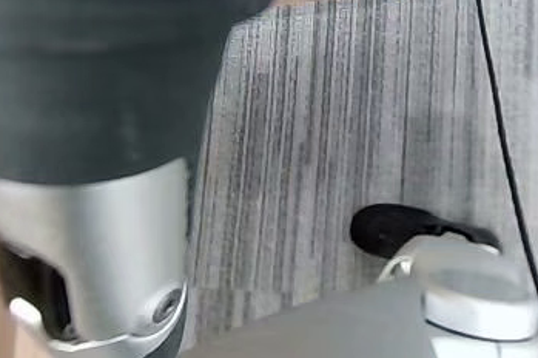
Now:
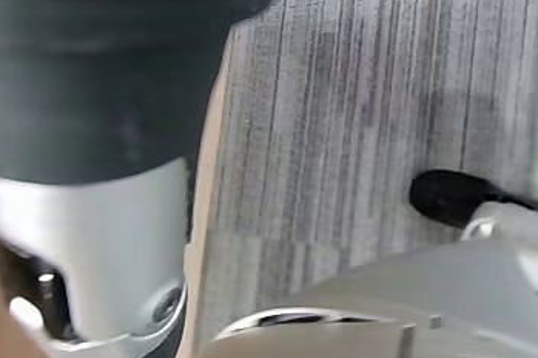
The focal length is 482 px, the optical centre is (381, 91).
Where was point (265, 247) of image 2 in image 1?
[203, 297]
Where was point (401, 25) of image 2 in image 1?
[336, 62]
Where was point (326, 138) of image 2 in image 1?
[265, 179]
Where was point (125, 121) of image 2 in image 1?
on the gripper
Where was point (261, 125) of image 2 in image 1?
hidden
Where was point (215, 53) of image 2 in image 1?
on the gripper
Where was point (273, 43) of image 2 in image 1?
hidden
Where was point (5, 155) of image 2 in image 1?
on the gripper
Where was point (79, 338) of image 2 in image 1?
on the gripper
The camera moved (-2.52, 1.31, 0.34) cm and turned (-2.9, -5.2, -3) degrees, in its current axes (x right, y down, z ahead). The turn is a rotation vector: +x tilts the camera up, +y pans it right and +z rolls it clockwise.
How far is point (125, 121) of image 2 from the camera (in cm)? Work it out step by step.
Same point in image 1: it moves with the camera, so can't triangulate
Depth by eye: about 5.5 cm
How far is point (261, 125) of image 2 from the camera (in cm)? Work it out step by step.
Same point in image 1: hidden, so can't triangulate
Depth by eye: about 68.3 cm
